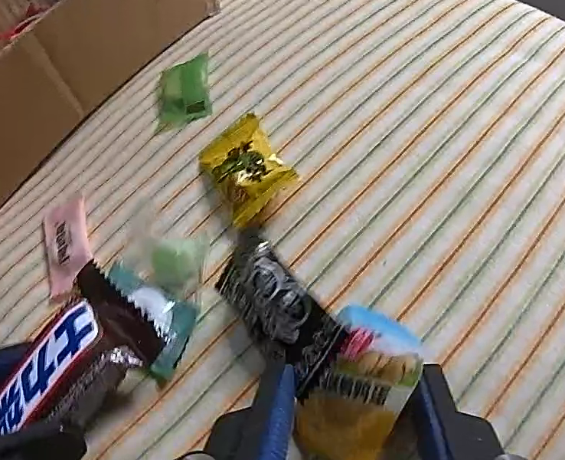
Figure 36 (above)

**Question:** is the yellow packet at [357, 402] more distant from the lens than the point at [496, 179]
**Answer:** No.

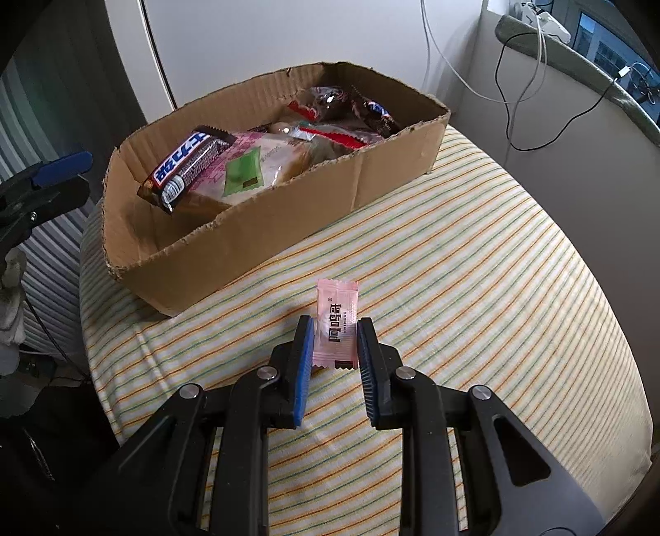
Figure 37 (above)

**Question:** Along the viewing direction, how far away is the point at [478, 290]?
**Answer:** Around 15.6 centimetres.

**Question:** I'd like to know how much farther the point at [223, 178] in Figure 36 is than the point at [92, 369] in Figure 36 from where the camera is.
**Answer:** Around 4.2 centimetres.

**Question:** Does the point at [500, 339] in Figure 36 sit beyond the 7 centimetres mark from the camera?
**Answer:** Yes.

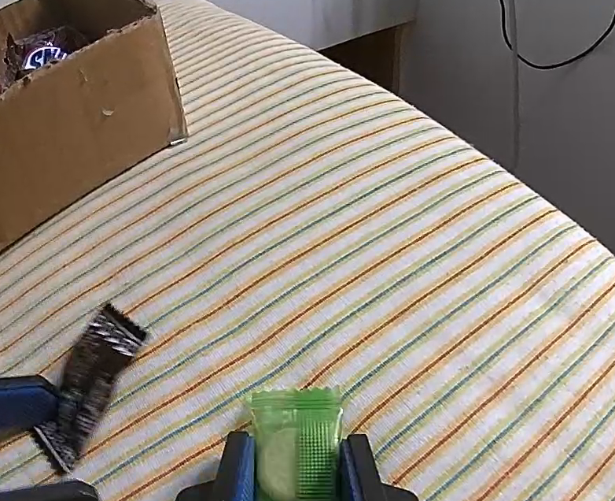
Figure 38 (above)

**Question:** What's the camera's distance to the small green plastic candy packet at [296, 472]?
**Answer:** Around 11.1 centimetres.

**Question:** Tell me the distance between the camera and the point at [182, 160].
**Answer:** Around 20.6 centimetres.

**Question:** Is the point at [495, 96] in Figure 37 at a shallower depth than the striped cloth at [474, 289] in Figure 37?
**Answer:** No.

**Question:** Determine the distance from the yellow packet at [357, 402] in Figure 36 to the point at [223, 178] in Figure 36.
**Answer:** Around 9.2 centimetres.

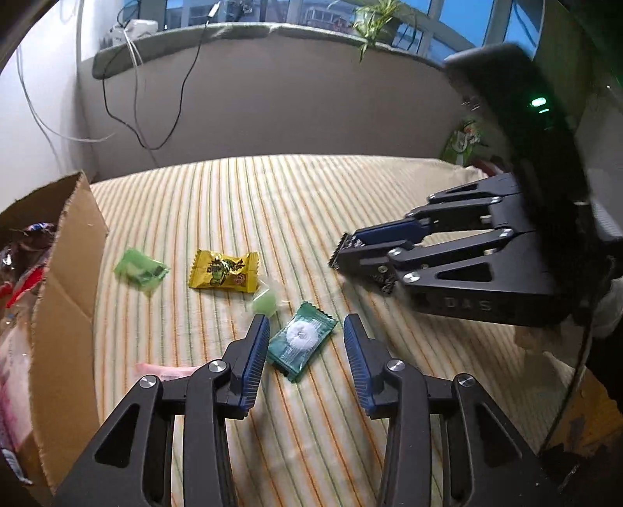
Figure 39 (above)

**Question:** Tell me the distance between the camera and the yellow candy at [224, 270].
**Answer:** Around 14.8 centimetres.

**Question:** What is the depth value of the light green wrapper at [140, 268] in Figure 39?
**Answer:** Around 14.3 centimetres.

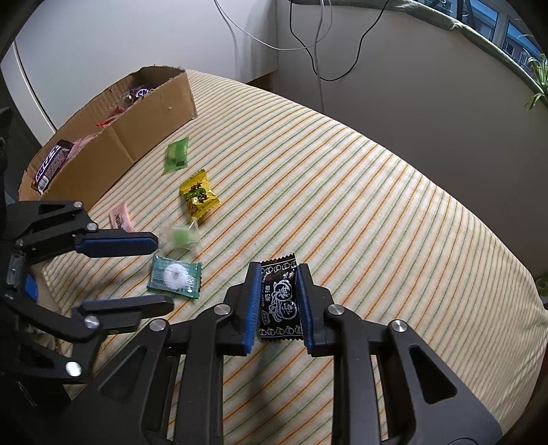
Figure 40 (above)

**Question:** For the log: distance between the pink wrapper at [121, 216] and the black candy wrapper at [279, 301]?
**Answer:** Around 15.9 centimetres.

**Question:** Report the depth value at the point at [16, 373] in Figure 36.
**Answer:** Around 12.9 centimetres.

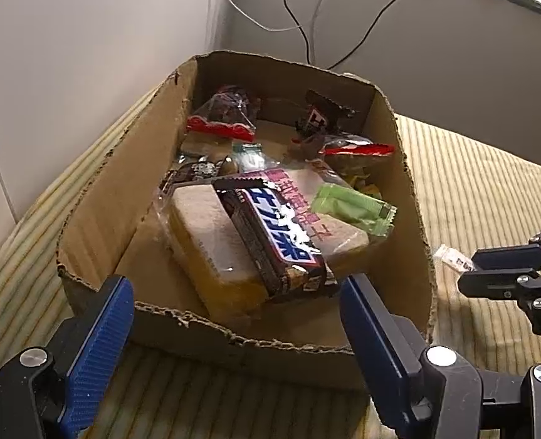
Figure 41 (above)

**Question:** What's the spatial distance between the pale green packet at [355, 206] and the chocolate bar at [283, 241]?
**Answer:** Around 5.3 centimetres.

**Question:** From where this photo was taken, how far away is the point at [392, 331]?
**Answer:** Around 8.9 centimetres.

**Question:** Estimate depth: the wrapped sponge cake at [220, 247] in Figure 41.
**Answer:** Around 19.5 centimetres.

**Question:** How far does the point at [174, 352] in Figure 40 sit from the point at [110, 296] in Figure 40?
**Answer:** Around 11.3 centimetres.

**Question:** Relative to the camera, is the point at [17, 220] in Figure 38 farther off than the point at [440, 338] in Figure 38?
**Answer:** Yes.

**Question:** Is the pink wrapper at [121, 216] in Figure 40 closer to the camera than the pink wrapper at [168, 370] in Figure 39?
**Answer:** No.

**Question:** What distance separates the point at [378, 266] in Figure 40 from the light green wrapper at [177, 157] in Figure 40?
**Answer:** Around 20.0 centimetres.

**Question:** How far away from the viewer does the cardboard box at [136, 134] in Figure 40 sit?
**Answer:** Around 17.2 centimetres.

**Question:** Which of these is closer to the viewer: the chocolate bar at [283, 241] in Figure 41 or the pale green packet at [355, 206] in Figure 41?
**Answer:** The chocolate bar.

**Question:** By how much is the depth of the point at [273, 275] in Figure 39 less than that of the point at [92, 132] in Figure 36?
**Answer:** 5.4 centimetres.

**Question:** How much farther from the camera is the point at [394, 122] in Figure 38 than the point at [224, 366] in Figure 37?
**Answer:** 8.2 centimetres.

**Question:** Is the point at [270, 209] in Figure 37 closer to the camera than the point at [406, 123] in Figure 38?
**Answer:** Yes.

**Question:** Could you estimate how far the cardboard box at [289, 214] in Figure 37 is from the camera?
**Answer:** Around 13.9 centimetres.

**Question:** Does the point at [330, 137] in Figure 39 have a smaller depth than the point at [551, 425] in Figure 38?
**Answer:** No.

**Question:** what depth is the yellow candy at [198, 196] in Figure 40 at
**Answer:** Around 15.6 centimetres.

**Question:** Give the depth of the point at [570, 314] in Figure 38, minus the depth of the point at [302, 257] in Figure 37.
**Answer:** -2.7 centimetres.

